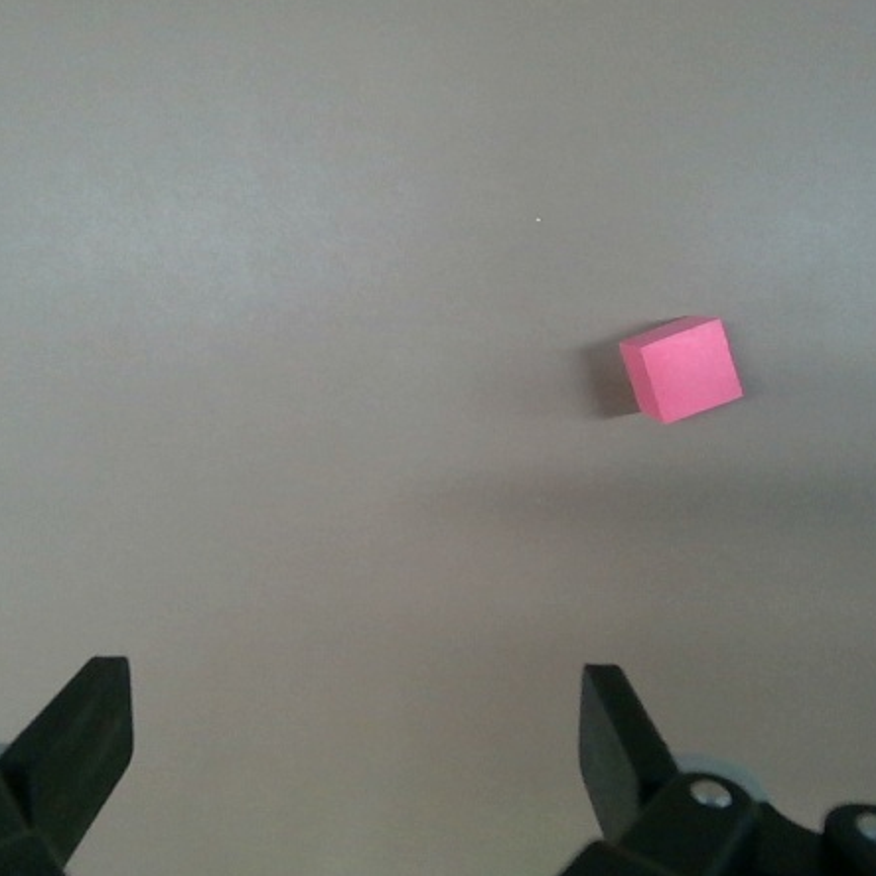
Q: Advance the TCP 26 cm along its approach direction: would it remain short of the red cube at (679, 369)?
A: yep
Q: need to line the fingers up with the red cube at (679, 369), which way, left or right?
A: right
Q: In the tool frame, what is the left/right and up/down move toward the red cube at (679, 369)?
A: right by 20.5 cm, up by 6.3 cm
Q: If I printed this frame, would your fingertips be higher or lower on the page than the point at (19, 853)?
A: higher
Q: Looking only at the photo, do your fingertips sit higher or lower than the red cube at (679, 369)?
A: lower
